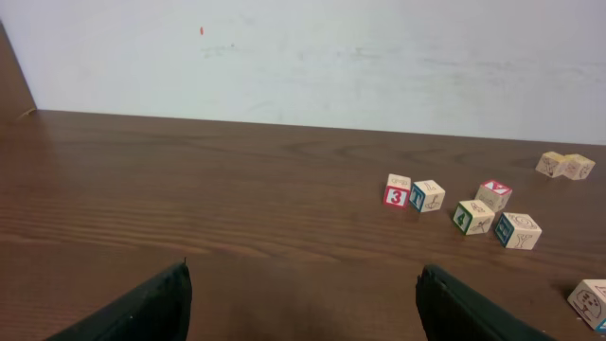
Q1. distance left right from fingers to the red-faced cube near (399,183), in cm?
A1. right 12.2 cm

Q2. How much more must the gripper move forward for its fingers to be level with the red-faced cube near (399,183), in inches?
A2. 11.2 in

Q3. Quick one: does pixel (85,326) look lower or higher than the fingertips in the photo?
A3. lower

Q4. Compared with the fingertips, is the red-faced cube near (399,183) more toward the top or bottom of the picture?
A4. top

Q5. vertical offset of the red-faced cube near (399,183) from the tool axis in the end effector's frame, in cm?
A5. down 11.9 cm

